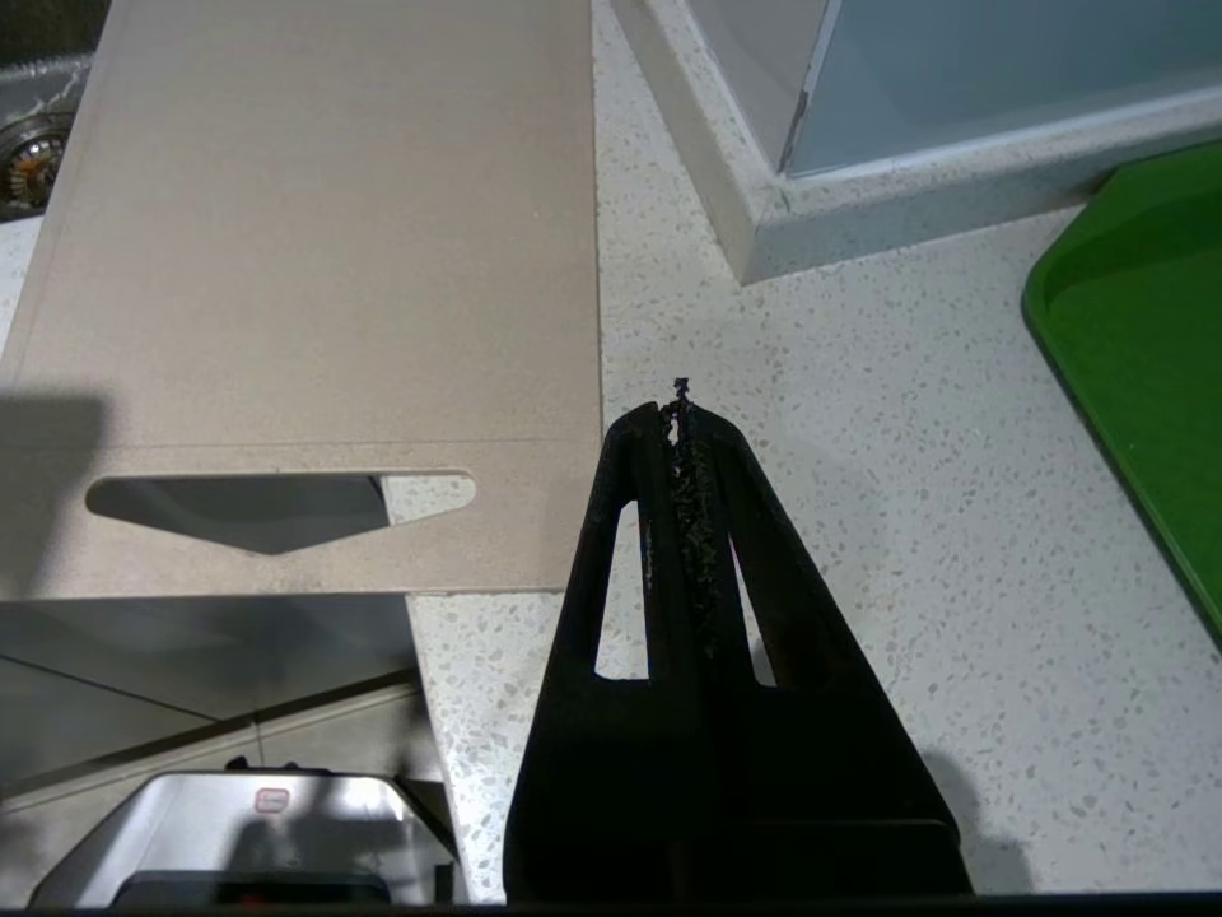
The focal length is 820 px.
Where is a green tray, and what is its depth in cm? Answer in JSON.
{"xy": [1216, 291], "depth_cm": 35.0}
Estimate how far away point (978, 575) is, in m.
0.30
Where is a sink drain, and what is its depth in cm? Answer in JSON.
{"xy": [15, 161], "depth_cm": 71.6}
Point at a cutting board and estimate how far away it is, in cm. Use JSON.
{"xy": [311, 294], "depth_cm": 35.5}
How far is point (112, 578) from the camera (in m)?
0.30
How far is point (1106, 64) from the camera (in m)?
0.32
